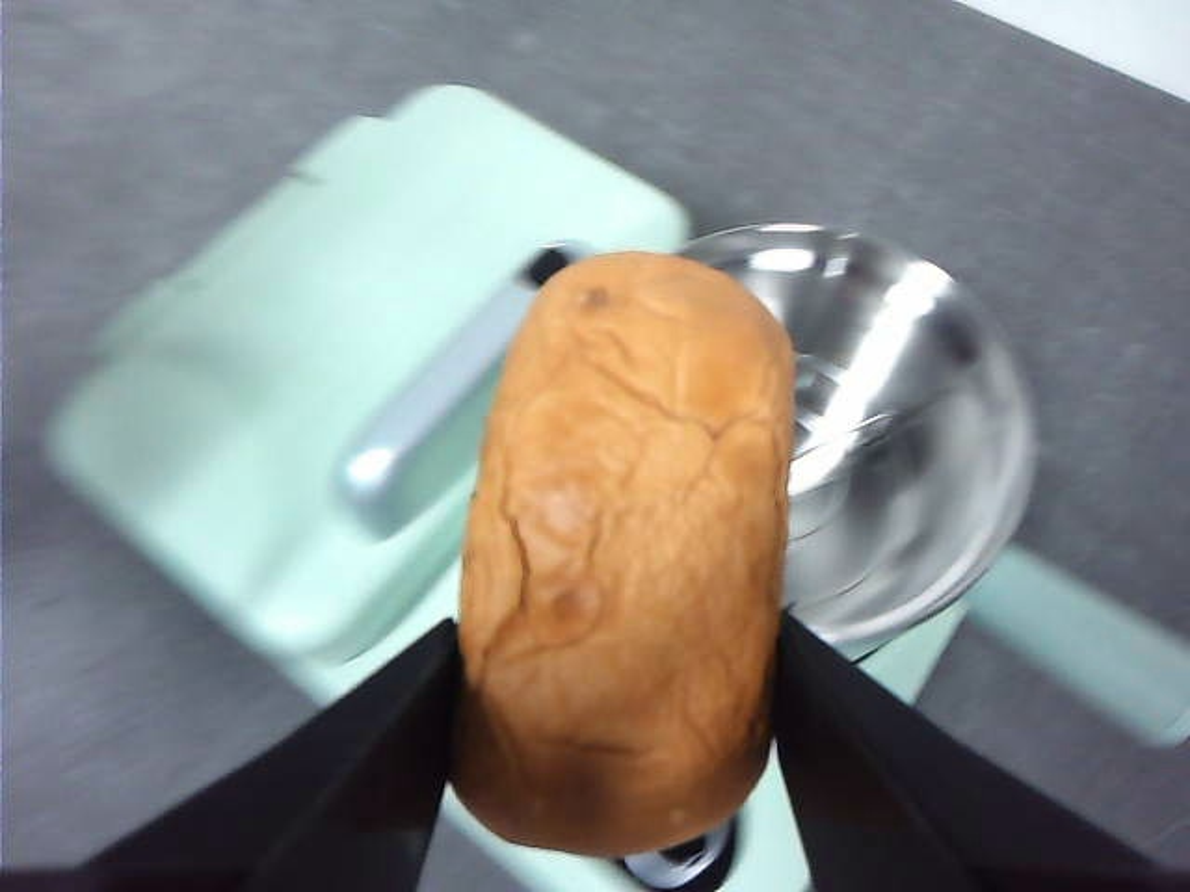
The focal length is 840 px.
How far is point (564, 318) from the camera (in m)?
0.12
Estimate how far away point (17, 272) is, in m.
0.48
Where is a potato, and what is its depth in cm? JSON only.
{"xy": [623, 547], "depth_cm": 10.3}
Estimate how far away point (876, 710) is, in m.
0.09
